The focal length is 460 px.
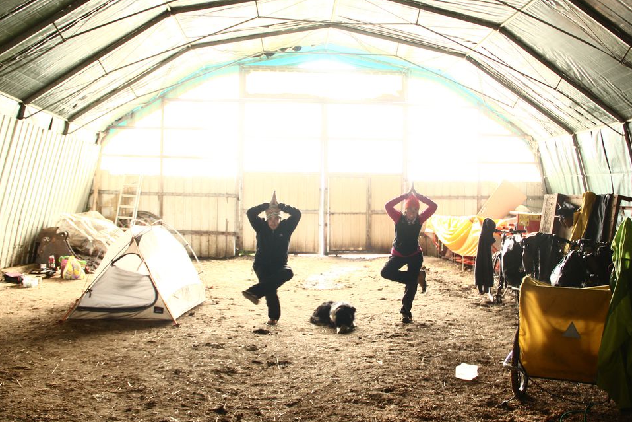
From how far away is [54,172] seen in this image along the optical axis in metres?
9.48

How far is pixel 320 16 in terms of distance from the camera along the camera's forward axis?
9.78 metres

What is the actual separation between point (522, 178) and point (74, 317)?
35.9ft

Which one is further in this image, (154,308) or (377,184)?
(377,184)

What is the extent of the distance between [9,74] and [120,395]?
5.82 meters

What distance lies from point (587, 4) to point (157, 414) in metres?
6.93

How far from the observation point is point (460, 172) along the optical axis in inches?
484

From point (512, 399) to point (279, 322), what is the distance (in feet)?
9.53

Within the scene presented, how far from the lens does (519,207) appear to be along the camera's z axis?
36.6ft

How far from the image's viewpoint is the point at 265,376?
12.7ft

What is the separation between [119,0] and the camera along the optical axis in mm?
6707

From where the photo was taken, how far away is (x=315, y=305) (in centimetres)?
656

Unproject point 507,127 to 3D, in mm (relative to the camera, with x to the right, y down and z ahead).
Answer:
(5084, -2206, 12207)

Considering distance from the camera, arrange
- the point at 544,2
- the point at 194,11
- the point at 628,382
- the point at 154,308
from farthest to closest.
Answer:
1. the point at 194,11
2. the point at 544,2
3. the point at 154,308
4. the point at 628,382

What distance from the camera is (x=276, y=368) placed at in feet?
13.4

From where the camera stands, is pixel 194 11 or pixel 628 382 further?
pixel 194 11

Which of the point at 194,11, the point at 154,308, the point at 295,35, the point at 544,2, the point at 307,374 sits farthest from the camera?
the point at 295,35

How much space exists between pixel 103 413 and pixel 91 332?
7.02 feet

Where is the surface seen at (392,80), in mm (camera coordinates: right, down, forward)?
(2035, -3459, 12181)

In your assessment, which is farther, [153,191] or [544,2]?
[153,191]

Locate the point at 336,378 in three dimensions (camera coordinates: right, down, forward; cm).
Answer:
(17, 138, 383)

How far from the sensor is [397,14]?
886 cm

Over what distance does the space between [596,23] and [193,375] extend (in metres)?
6.69
